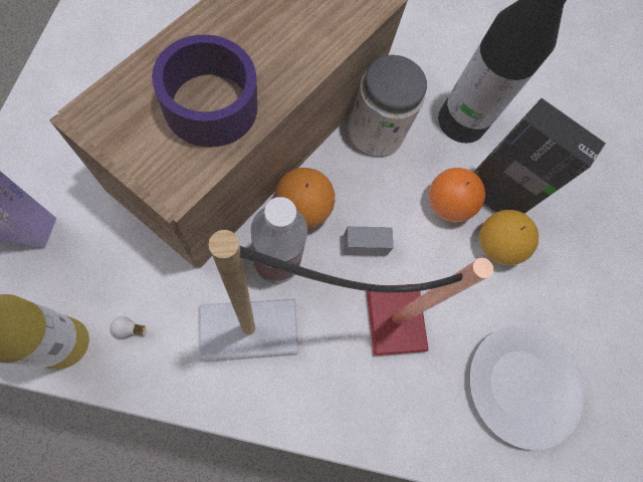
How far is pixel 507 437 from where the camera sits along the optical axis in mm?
564

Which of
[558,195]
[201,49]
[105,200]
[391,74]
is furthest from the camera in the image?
[558,195]

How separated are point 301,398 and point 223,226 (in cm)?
22.6

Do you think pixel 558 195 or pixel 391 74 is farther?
pixel 558 195

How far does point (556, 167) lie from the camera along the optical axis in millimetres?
535

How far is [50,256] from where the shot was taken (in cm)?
58.8

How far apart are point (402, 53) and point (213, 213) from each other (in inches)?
16.87

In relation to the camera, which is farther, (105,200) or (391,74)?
(105,200)

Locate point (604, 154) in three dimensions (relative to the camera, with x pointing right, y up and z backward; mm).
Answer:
(437, 134, -724)

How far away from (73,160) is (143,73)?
212 mm

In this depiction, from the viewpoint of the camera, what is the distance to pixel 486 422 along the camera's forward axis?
0.566 meters

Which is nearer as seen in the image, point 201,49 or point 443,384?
point 201,49

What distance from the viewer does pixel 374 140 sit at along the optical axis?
0.636 metres

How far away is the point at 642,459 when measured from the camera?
1.929ft

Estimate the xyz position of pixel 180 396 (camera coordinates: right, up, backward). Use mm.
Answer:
(-165, -181, -555)

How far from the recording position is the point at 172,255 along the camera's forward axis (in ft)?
1.984

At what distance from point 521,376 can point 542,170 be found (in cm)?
26.0

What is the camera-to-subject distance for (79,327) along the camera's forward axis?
21.39 inches

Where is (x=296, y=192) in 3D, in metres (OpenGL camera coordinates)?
(-0.030, 0.059, -0.574)

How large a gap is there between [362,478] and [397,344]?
927mm

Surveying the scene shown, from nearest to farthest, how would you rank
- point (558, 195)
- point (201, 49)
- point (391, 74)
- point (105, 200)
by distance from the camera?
point (201, 49) < point (391, 74) < point (105, 200) < point (558, 195)

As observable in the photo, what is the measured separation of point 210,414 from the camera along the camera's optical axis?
21.74 inches

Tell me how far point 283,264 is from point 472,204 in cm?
38.1
